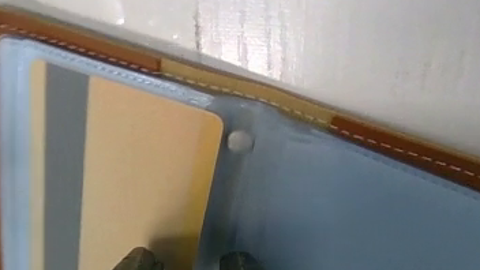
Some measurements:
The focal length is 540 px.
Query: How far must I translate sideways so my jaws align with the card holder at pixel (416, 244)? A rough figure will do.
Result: 5 centimetres right.
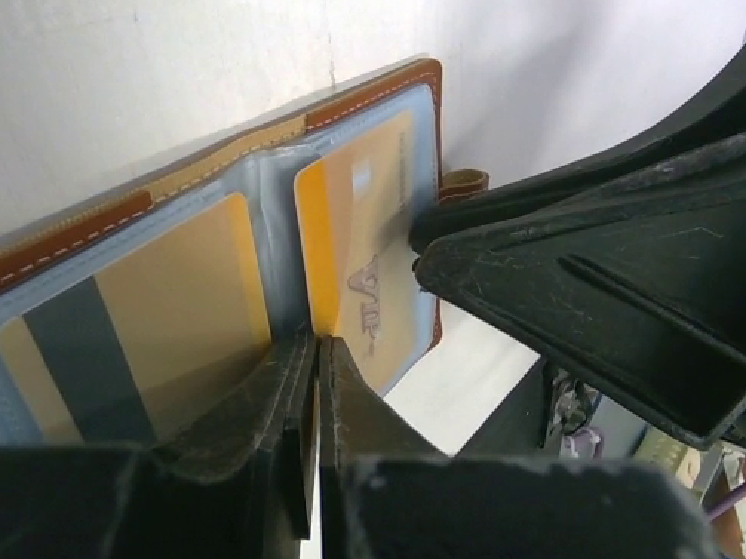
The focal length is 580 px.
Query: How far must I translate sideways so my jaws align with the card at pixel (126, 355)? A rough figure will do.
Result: 4 centimetres left.
